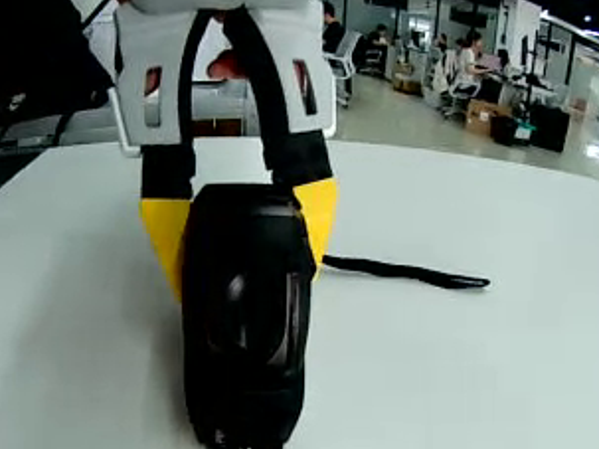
Judging from the image, how far is the surface at (248, 70) from the surface at (412, 301)? (in inches) -> roughly 6.4 in
How far are the surface at (402, 64) and the surface at (172, 380) from each other? (in inches) -> roughly 245.8 in
What's the range from the camera to the surface at (101, 301)? (in inches) -> roughly 8.6 in
Is the surface at (248, 70) more in the foreground than the surface at (402, 64)? Answer yes or no. -> yes
Checking: how far is the surface at (309, 357) from my camera right now? (in inches) -> roughly 7.8 in
Quick one: depth of the surface at (412, 301)? (in inches) -> roughly 9.8 in
